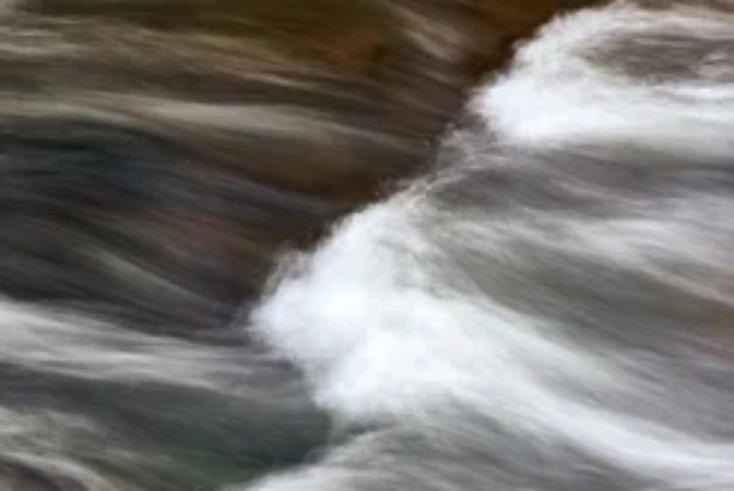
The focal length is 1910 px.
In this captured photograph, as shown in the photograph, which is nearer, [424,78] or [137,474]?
[137,474]

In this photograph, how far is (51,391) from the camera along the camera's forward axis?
612 cm

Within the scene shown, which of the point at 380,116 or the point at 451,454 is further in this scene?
the point at 380,116

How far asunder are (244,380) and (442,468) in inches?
31.0

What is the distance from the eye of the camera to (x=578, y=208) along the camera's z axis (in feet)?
23.7

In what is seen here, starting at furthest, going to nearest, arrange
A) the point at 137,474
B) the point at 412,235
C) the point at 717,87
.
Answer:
1. the point at 717,87
2. the point at 412,235
3. the point at 137,474

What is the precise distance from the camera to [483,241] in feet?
22.6

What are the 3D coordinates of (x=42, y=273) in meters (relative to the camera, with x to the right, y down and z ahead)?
(-1.15, 0.10, 6.78)

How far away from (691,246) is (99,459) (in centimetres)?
244

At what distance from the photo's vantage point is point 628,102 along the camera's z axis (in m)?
7.96

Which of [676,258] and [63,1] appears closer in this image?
[676,258]

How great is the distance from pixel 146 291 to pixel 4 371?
67 centimetres

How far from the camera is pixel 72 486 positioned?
5.63m

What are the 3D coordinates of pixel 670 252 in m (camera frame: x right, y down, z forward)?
(1.11, 0.03, 6.99)

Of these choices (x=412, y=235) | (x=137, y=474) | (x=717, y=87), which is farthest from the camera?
(x=717, y=87)

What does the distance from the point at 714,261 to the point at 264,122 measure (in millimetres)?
1856

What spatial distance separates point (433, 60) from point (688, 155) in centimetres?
121

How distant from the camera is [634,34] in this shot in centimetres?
851

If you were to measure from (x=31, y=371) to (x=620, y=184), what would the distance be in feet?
8.15

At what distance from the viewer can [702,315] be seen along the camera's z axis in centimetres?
664

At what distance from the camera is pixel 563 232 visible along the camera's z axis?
707cm

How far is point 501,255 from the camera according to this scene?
6.83 metres

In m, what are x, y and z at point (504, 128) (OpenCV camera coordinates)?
(0.56, -0.47, 7.71)
